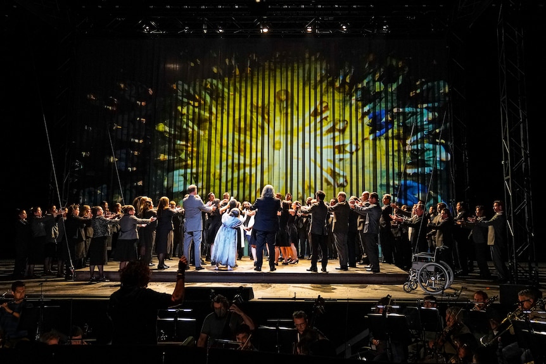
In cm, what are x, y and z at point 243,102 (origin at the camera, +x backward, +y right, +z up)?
(-1327, -88, 238)

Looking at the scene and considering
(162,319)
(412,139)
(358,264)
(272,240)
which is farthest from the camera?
(412,139)

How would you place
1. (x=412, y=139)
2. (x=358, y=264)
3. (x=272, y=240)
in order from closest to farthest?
(x=272, y=240)
(x=358, y=264)
(x=412, y=139)

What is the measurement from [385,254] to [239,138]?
5.54 meters

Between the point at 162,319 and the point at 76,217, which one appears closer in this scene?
the point at 162,319

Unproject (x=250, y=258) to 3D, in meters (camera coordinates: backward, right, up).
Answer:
(-11.52, -0.59, -2.00)

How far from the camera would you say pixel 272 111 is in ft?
43.4

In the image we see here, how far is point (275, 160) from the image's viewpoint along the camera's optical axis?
1303 centimetres

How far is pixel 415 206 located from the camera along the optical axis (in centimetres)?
938

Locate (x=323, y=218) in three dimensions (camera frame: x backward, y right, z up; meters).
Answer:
(-8.22, 0.94, -0.67)

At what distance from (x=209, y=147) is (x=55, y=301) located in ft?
28.3

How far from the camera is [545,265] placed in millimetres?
12031

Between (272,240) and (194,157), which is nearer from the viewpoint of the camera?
(272,240)

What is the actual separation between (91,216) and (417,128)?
8.97 m

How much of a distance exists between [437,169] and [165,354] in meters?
11.3

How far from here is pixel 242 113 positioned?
13.2 metres

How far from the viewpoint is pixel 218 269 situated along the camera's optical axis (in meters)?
8.30

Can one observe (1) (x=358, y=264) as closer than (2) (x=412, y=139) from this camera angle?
Yes

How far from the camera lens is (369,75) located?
13.0m

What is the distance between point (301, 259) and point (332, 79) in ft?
18.2

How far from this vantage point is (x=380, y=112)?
12.9m

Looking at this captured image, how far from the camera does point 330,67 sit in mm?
13234

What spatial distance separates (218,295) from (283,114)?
958cm
